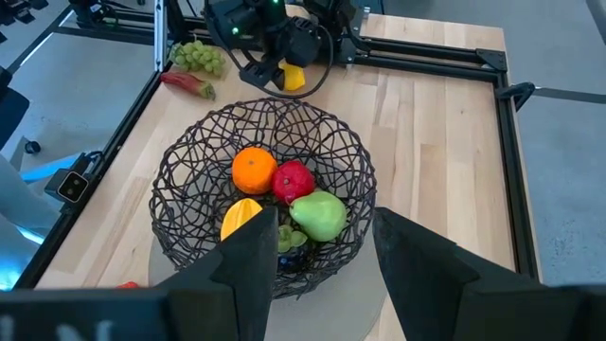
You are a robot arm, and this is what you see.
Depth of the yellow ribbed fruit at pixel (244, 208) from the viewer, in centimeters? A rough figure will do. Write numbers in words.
Forty-five centimetres.
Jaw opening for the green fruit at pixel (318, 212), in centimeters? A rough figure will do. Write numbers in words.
Seven centimetres.
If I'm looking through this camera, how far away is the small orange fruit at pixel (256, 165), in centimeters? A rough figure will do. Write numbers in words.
Forty-nine centimetres.
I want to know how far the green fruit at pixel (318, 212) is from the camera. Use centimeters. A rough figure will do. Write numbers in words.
Forty-three centimetres.
